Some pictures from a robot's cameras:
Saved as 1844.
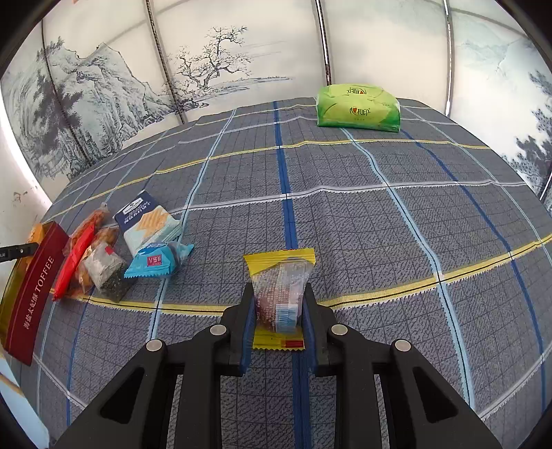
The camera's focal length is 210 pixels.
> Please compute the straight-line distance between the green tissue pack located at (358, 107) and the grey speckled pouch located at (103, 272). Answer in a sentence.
The distance of the green tissue pack located at (358, 107) from the grey speckled pouch located at (103, 272) is about 37.5 cm.
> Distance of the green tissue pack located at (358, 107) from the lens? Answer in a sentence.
As far as I can tell, the green tissue pack located at (358, 107) is 26.2 cm from the camera.
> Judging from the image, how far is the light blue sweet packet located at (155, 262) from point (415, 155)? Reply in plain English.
Straight-line distance, the light blue sweet packet located at (155, 262) to point (415, 155): 30.9 cm.
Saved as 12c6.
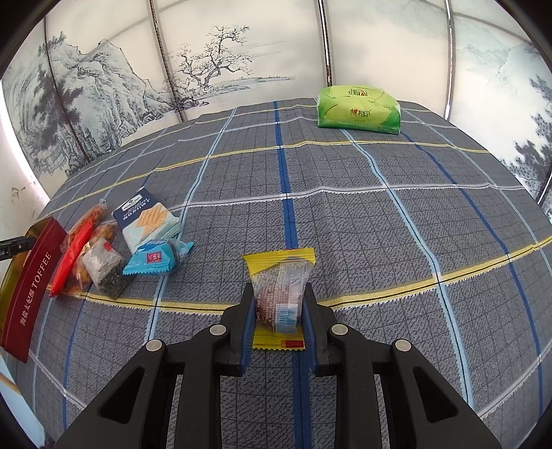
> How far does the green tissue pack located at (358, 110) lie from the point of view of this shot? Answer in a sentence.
The green tissue pack located at (358, 110) appears at a camera distance of 26.4 cm.
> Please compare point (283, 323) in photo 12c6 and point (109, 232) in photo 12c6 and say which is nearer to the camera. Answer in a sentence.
Checking point (283, 323) in photo 12c6 against point (109, 232) in photo 12c6, the one with less depth is point (283, 323) in photo 12c6.
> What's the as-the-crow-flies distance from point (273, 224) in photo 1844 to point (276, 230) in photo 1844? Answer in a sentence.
The distance separating point (273, 224) in photo 1844 and point (276, 230) in photo 1844 is roughly 0.7 cm.
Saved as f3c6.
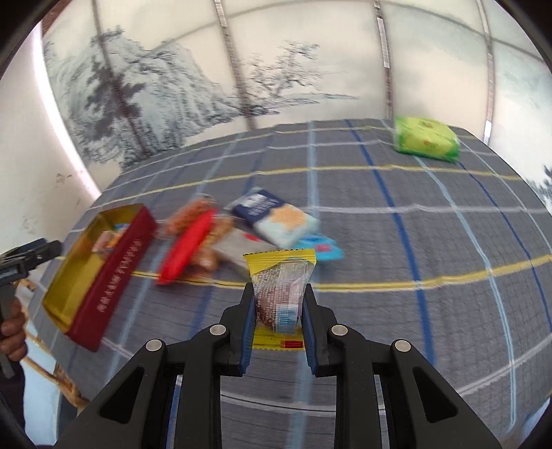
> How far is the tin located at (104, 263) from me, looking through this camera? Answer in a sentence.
The tin located at (104, 263) sits 21.2 cm from the camera.
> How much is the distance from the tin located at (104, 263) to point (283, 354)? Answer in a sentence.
distance from the tin located at (104, 263) to point (283, 354) is roughly 25.0 cm
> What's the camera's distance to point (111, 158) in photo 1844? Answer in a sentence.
As far as I can tell, point (111, 158) in photo 1844 is 49.6 cm from the camera.
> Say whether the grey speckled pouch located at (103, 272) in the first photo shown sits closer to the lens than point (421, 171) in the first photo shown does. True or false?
true
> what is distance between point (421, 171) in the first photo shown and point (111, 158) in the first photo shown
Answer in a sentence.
The direct distance between point (421, 171) in the first photo shown and point (111, 158) in the first photo shown works out to 77.9 cm.
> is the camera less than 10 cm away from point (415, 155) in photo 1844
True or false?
false
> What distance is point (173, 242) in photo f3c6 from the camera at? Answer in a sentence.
The distance between the lens and point (173, 242) in photo f3c6 is 28.2 cm.
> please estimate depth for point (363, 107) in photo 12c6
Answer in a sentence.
The picture puts point (363, 107) in photo 12c6 at a depth of 26.2 cm.
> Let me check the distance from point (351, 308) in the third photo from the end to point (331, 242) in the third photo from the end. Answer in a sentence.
Measured in 3D, the distance from point (351, 308) in the third photo from the end to point (331, 242) in the third photo from the end is 5.3 cm.
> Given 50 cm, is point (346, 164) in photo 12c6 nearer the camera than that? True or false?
true
